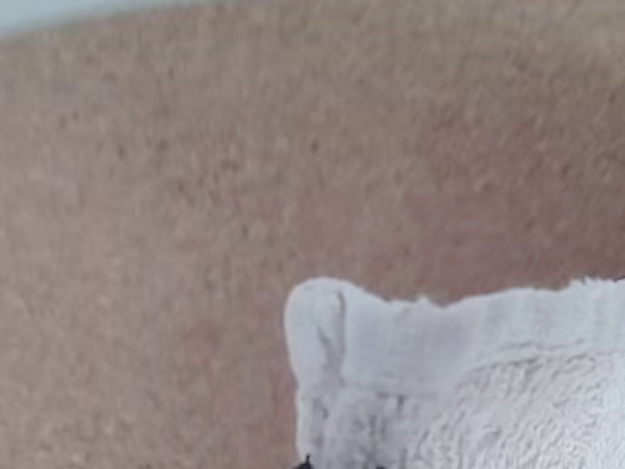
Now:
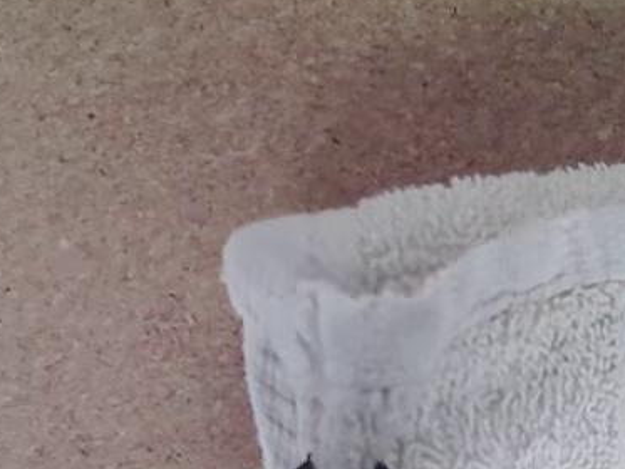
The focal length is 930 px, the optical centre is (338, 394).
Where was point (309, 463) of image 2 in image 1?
moved
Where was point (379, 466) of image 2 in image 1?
moved
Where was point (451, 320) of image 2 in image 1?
moved
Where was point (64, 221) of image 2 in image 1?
out of view
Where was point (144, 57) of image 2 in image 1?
out of view
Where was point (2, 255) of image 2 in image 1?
out of view
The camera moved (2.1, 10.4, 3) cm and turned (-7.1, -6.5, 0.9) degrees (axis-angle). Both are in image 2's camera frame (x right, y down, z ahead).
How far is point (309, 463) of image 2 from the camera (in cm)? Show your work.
Match in image 1: it moved, so can't triangulate
Estimated depth ≈ 14.2 cm
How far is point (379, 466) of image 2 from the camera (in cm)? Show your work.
Match in image 1: it moved, so can't triangulate
Estimated depth ≈ 14.1 cm
